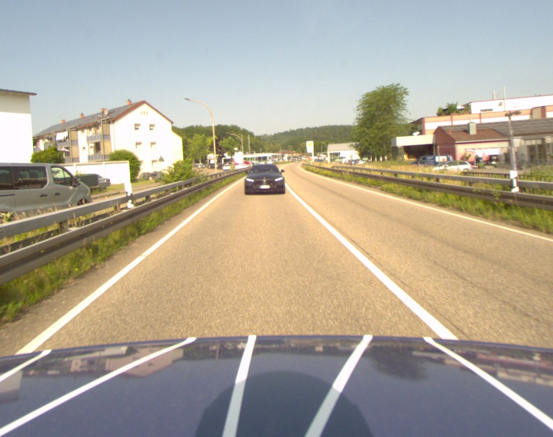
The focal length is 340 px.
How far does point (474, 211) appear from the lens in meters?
9.75

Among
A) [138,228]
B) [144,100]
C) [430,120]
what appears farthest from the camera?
[430,120]

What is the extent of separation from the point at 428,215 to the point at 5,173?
11116mm

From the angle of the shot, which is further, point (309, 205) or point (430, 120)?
point (430, 120)

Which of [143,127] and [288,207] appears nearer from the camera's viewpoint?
[288,207]

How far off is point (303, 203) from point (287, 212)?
216 cm

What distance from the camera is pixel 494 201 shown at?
900cm

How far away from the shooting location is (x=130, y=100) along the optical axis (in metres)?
48.2

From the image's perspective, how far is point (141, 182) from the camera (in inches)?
1480

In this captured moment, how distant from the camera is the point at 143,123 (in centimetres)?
4606

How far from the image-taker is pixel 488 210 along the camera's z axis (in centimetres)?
957

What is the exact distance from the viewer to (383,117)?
67505 millimetres

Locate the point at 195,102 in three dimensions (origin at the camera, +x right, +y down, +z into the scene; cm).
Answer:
(-624, -869, 2449)

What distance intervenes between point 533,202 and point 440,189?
4106mm

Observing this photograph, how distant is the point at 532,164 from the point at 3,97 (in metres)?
59.8

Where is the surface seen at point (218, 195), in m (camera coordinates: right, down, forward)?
(-3.03, -1.20, 17.14)

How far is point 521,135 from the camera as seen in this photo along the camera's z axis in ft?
151

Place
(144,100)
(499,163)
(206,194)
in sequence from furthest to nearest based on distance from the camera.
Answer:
(144,100)
(499,163)
(206,194)

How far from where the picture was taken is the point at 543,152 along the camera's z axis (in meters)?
45.5

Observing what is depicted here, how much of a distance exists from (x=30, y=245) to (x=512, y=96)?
87.8 metres

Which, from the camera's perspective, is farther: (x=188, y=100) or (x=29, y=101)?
(x=29, y=101)

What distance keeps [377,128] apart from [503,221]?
61.7 m

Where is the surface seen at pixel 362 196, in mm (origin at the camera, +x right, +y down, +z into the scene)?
(3645, -1003, 15156)
